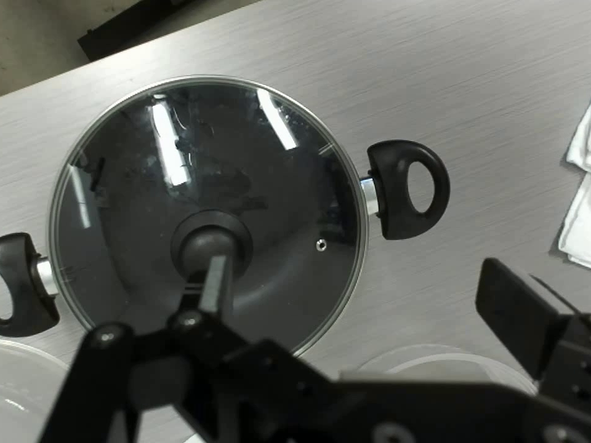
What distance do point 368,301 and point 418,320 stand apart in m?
0.064

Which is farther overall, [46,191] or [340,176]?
[46,191]

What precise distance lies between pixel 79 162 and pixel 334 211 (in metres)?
0.205

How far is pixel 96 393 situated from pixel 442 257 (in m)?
0.460

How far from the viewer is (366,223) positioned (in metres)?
0.365

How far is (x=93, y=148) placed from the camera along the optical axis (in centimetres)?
33.6

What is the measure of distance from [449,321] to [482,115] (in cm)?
22.7

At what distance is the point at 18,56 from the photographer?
1222 millimetres

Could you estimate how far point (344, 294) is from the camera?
14.87 inches

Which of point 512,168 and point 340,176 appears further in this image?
point 512,168

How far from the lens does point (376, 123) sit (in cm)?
46.3

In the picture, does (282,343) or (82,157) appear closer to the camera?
(82,157)

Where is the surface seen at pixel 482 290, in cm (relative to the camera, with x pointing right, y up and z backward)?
(6.6, -2.4, -16.4)

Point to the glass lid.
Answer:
(255, 203)

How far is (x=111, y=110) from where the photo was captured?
0.324 metres

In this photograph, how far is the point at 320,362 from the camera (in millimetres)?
506

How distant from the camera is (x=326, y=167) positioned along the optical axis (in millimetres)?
360

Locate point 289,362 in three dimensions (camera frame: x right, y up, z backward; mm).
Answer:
(-1, -29, -92)
